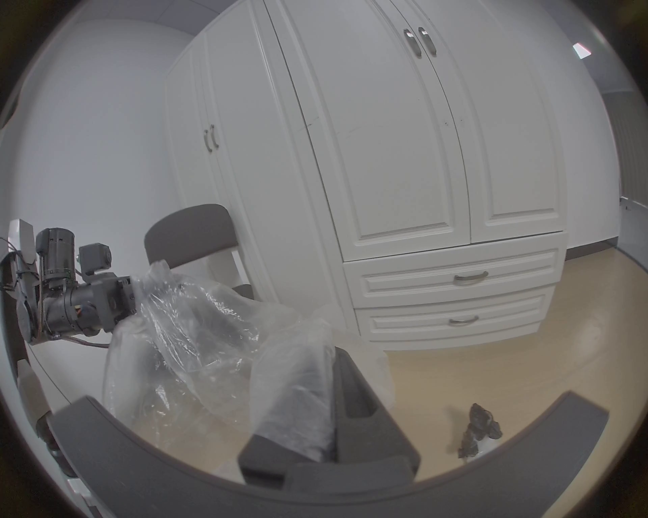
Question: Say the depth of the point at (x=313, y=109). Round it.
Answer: approx. 0.41 m

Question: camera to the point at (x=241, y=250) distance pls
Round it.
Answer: approx. 0.72 m

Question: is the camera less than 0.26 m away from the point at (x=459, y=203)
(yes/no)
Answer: no

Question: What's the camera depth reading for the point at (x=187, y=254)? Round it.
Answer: approx. 0.57 m

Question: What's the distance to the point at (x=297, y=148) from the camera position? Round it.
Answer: approx. 0.48 m

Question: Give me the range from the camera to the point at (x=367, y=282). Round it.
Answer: approx. 0.57 m

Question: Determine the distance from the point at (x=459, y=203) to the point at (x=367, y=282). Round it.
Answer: approx. 0.37 m

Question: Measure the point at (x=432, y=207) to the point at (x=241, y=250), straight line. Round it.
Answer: approx. 0.73 m

